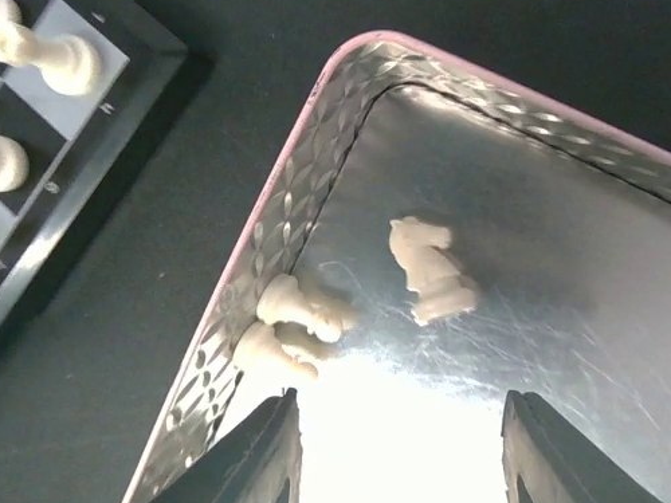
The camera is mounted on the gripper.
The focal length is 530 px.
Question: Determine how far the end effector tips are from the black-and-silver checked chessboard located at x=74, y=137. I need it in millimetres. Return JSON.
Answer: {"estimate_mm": 137}

